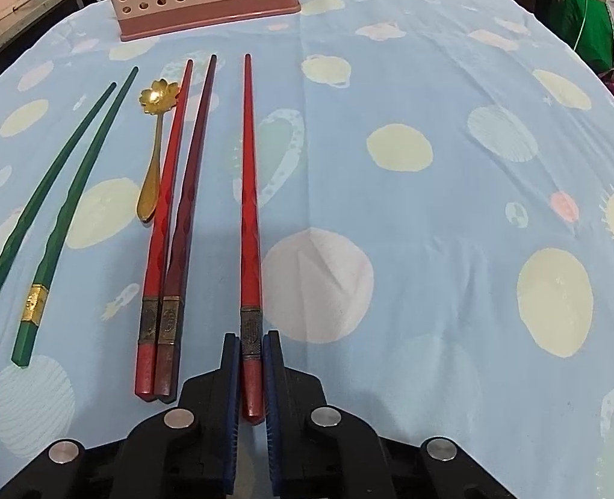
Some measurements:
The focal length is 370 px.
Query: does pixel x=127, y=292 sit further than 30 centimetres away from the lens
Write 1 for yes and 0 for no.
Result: 0
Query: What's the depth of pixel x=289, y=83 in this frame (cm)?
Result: About 22.2 centimetres from the camera.
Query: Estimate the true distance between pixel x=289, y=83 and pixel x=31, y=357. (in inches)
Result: About 8.4 inches apart.
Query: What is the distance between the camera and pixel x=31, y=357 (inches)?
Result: Maybe 5.0 inches.
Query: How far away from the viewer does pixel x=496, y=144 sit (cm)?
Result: 18.6 centimetres or so.
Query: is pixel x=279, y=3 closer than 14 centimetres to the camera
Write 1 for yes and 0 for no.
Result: 0
